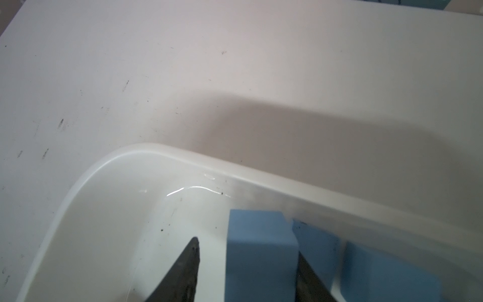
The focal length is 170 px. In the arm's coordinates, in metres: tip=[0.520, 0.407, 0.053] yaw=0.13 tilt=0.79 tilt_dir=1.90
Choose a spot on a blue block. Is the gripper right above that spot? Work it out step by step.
Blue block: pixel (261, 248)
Where the gripper would land: (241, 245)
Error right in the picture ≈ 0.014 m
Error up in the picture ≈ 0.004 m
Picture right, in the arm's axes = (cos(yaw), sin(yaw)) = (cos(0.13), sin(0.13)) = (0.992, 0.130)
Picture up, in the arm's axes = (-sin(yaw), cos(yaw)) = (-0.130, 0.992)
Move = error right × picture right + error up × picture up = 0.014 × (0.992, 0.130) + 0.004 × (-0.130, 0.992) = (0.013, 0.006) m
Target = tip + move = (0.520, 0.407) + (0.013, 0.006) = (0.533, 0.413) m
Distance to move = √(0.013² + 0.006²) = 0.014 m
Lined up (within 0.02 m)? 0.014 < 0.02, so yes
